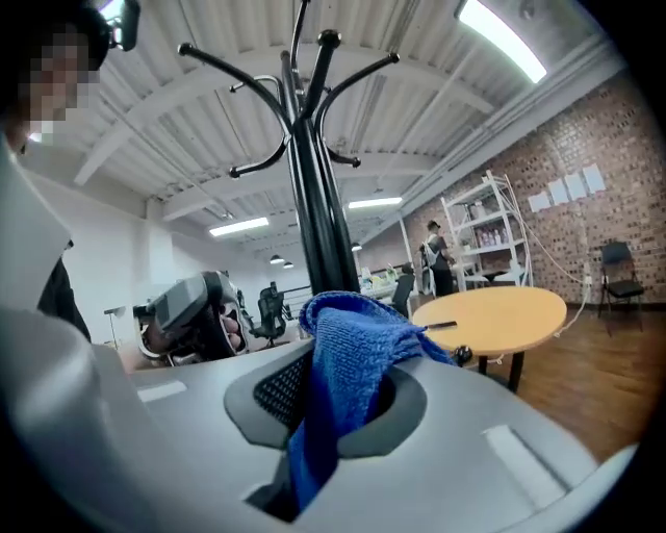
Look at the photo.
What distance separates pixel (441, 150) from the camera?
2.37 meters
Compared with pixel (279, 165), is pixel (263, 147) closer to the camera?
yes
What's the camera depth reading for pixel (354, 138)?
2.04 meters
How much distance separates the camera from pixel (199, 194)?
2.11 meters
